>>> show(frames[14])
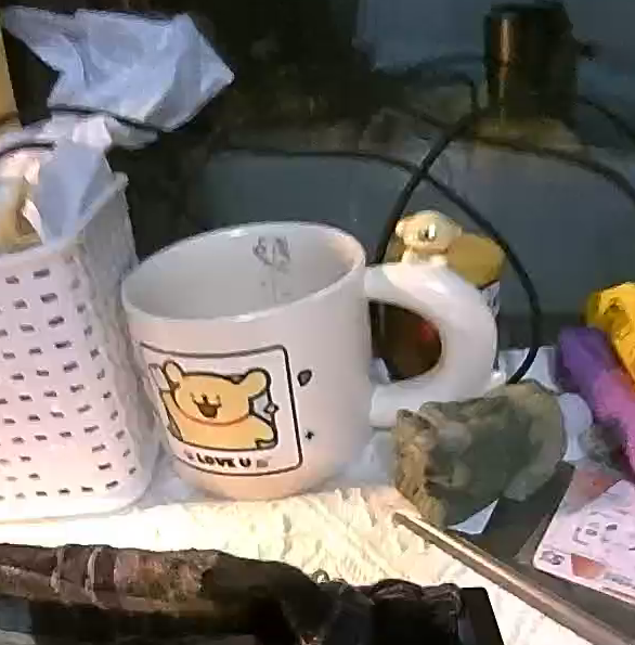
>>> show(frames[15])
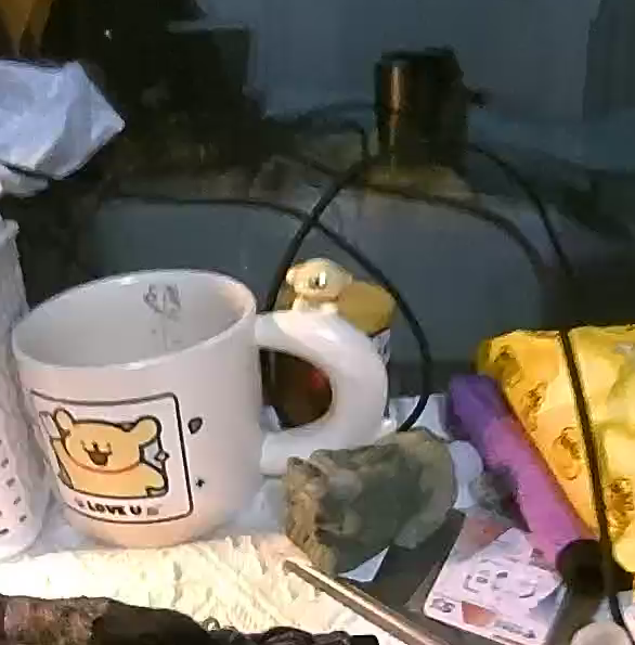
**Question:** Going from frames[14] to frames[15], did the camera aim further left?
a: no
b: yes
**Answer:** a

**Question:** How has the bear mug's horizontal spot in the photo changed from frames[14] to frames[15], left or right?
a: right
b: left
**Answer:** b

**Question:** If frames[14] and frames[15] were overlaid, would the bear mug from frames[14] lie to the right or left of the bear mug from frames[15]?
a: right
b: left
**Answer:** a

